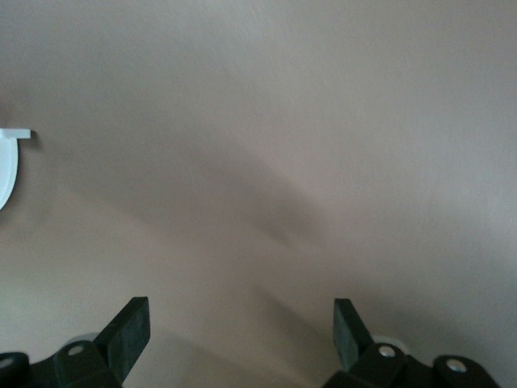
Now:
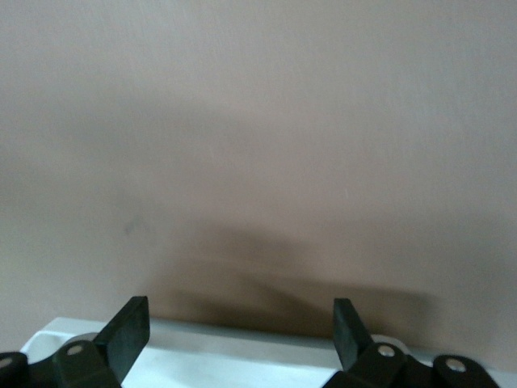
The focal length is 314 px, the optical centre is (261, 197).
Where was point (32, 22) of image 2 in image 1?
[162, 243]
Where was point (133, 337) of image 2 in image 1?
on the gripper
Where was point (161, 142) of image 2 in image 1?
[235, 359]
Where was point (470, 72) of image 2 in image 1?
out of view
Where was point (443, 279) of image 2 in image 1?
out of view
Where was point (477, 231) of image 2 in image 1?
out of view
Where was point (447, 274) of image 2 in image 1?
out of view
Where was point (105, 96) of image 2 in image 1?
[201, 312]
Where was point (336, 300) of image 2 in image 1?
on the gripper
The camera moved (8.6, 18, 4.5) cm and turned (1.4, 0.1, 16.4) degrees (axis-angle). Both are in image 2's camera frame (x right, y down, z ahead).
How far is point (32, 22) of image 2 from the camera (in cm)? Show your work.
In image 1: (162, 243)
Lens distortion: small
Corrected for the turn = (162, 243) rotated by (-1.4, -0.1, -16.4) degrees = (179, 277)
Shift in y = 277 - 22 = 255 px
Pixels from centre = 277 - 197 = 80 px
Depth = (focal length × move down - pixels from centre × move ahead) / shift = (314 × 18 - 80 × 4.5) / 255 = (5652 - 360) / 255 = 5292 / 255 = 20.8 cm
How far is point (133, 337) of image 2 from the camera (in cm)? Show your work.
In image 1: it moves with the camera, so can't triangulate
Depth ≈ 13.2 cm
